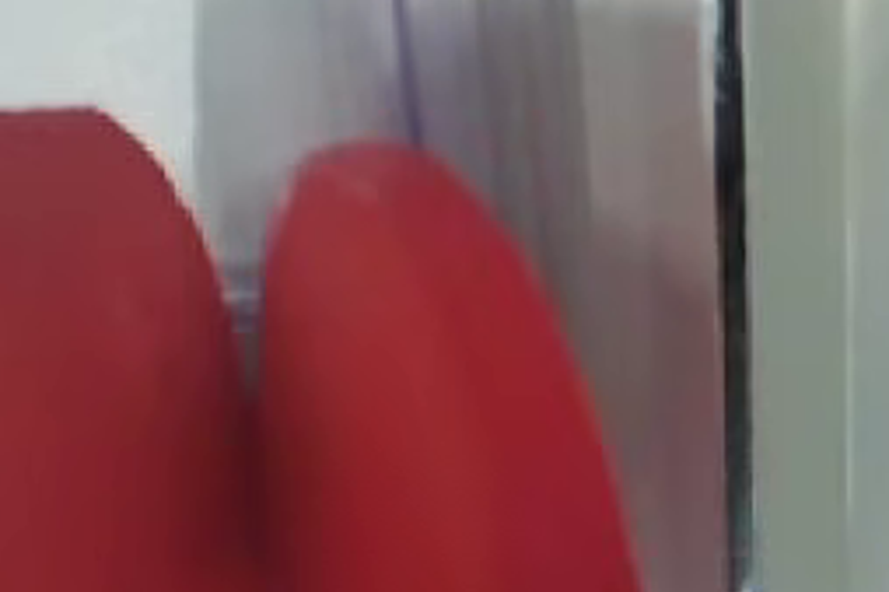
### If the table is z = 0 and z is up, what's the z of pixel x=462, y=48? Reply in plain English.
It's 0.0 cm up.

